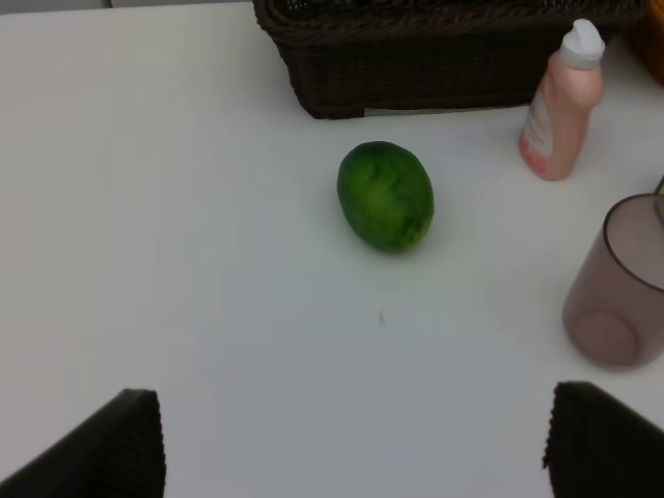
Looking at the picture, what's the actual width of the green fruit at (386, 195) (centimeters)?
About 6.7 cm across.
Say the depth of the green fruit at (386, 195). [centimeters]
That's 42.1 cm.
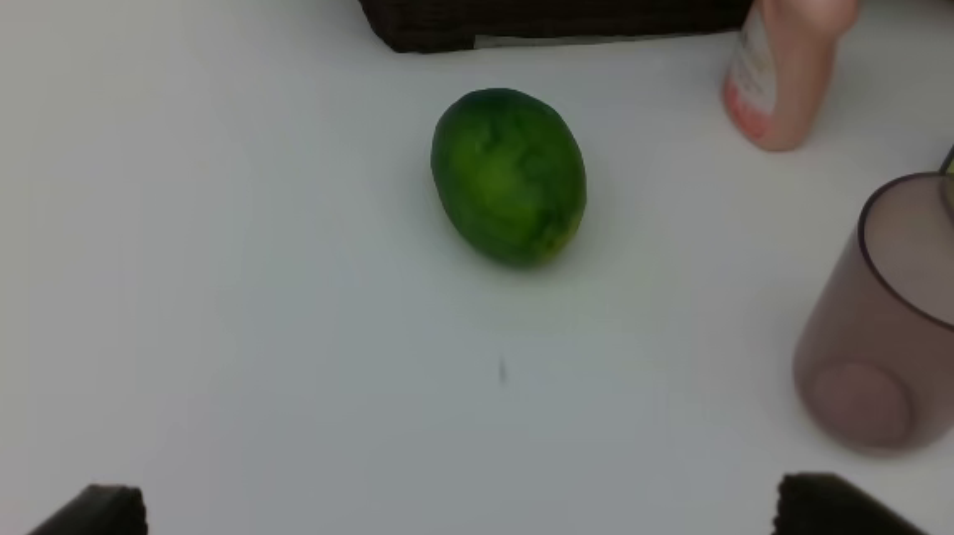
Say the depth of the pink bottle at (791, 39). [centimeters]
That's 44.1 cm.
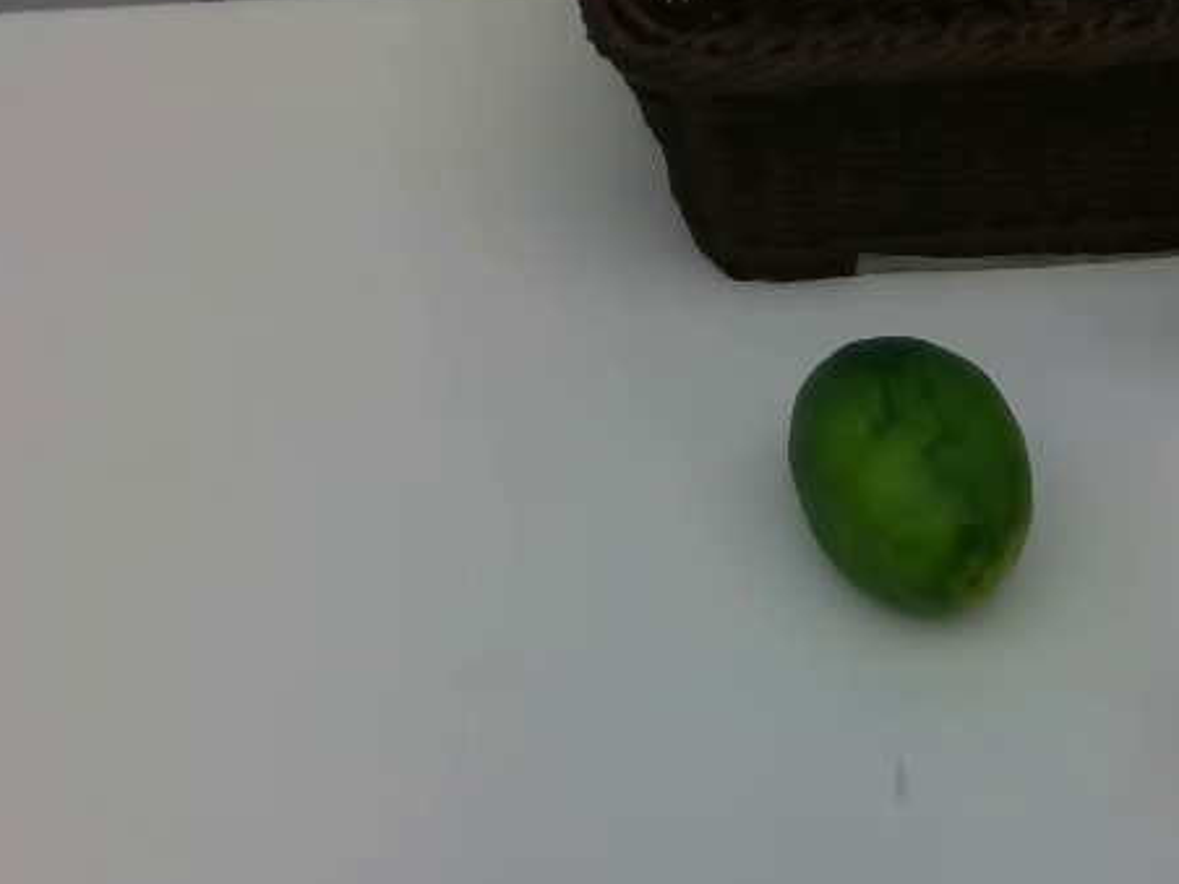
Say the depth of the green fruit at (911, 475). [centimeters]
That's 42.0 cm.
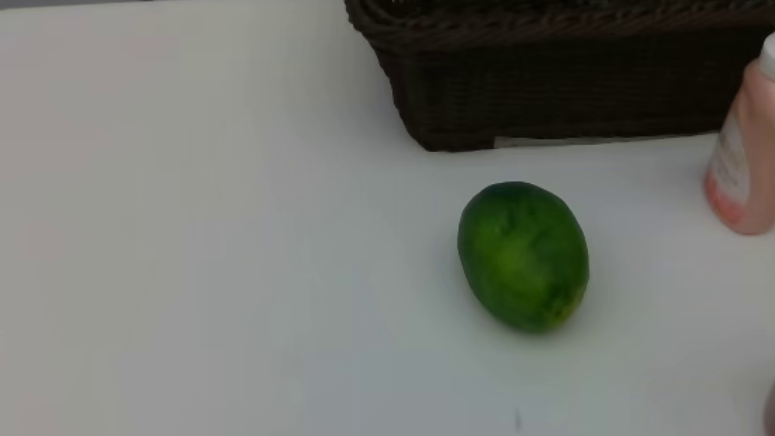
Say the depth of the green fruit at (523, 259). [centimeters]
That's 42.0 cm.
